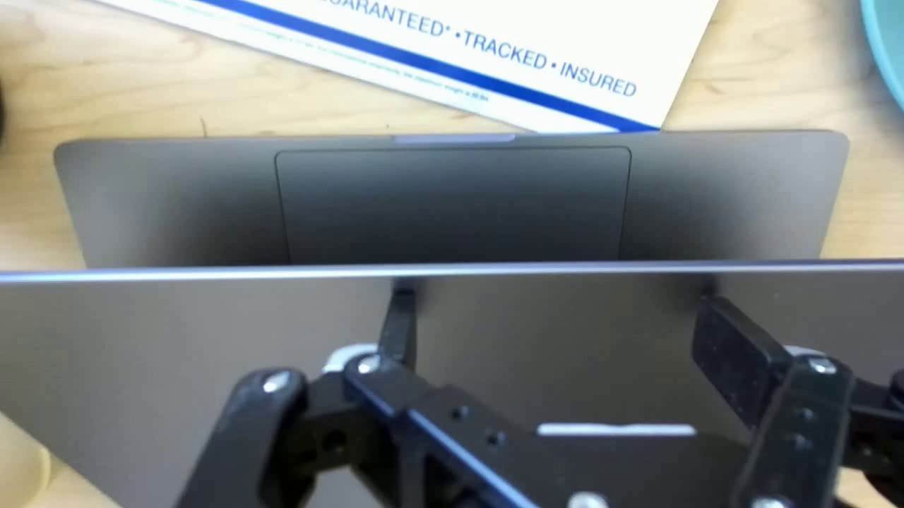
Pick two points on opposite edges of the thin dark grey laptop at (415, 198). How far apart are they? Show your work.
True span ≈ 35.9 cm
Edge pixels: (68, 203), (835, 194)
Apparent span = √((835 − 68)² + (203 − 194)²) = 767 px
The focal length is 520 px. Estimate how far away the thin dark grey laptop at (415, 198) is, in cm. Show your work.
Distance from the camera = focal length × true span / apparent span = 520 × 35.9 / 767 = 24.3 cm
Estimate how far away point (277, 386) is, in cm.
10.5
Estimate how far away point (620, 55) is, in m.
0.230
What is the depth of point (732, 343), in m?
0.138
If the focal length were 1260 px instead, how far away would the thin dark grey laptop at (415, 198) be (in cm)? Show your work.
Distance from the camera = focal length × true span / apparent span = 1260 × 35.9 / 767 = 59.0 cm
